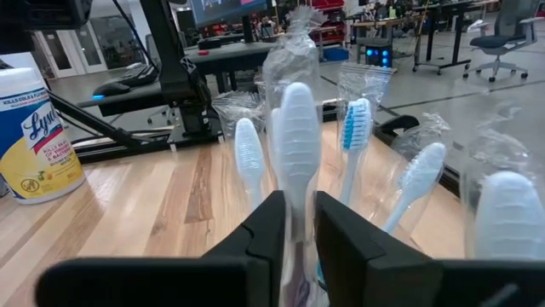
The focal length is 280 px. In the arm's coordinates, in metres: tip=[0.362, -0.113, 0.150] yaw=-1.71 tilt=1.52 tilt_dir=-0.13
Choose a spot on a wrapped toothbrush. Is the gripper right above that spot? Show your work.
Wrapped toothbrush: at (300, 136)
Spot straight below the gripper: (299, 200)
Offset right in the image ≈ 0.003 m
Offset up in the image ≈ -0.004 m
Image right, in the arm's axes = (cos(yaw), sin(yaw)) = (cos(-1.71), sin(-1.71)) = (-0.139, -0.990)
Image up, in the arm's axes = (-sin(yaw), cos(yaw)) = (0.990, -0.139)
Move = offset right · image right + offset up · image up = 0.003 · (-0.139, -0.990) + (-0.004) · (0.990, -0.139) = (-0.004, -0.002) m
Goal = tip + move = (0.362, -0.113) + (-0.004, -0.002) = (0.358, -0.115) m
Length of the move = √((-0.004)² + (-0.002)²) = 0.004 m
Lined up (within 0.02 m)? 0.004 < 0.02, so yes
